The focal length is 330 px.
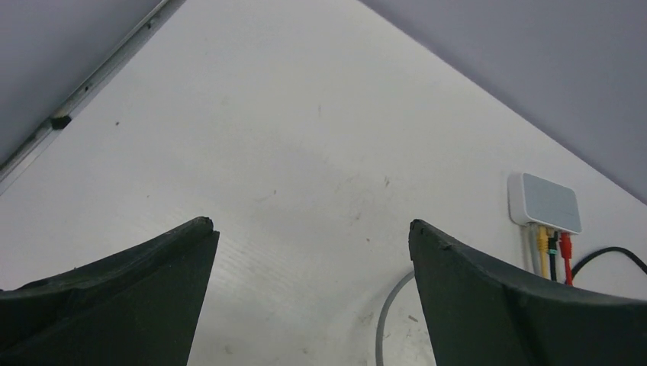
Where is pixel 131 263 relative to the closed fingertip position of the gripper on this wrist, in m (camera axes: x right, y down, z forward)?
(-0.047, 0.004, -0.059)

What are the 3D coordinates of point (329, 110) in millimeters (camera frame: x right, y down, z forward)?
(9, -93, 400)

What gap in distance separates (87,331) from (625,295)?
0.647 metres

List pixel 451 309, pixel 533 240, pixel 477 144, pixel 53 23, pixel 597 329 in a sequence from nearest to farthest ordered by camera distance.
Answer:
pixel 597 329 → pixel 451 309 → pixel 53 23 → pixel 533 240 → pixel 477 144

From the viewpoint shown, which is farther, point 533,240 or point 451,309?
point 533,240

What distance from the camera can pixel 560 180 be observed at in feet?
1.634

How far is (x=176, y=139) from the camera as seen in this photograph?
331 millimetres

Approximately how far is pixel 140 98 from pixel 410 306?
0.357 meters

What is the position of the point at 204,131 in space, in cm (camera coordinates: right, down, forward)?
(-12.2, -5.8, 34.3)

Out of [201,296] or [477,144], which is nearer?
[201,296]

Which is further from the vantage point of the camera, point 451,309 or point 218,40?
point 218,40

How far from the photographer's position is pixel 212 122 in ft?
1.142

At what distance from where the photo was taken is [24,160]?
284 mm

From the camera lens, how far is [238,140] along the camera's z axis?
13.86 inches

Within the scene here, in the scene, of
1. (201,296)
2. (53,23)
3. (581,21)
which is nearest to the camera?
(201,296)

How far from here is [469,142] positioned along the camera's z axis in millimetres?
459

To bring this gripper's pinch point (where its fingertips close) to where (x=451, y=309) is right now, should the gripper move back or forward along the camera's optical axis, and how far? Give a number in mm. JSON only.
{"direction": "back", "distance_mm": 51}

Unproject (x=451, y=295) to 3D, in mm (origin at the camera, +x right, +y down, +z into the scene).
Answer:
(39, 33, 99)

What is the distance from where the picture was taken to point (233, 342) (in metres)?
0.296

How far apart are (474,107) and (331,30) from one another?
0.236 m

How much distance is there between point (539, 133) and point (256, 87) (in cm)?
44.0

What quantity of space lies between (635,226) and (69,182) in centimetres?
76.8

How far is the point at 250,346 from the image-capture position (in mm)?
300

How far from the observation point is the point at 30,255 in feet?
0.875

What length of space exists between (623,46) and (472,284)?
0.461 meters

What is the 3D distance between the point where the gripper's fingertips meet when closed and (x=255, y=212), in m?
0.197

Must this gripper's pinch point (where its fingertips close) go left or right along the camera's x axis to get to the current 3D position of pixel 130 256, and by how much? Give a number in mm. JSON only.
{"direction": "left", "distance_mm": 51}
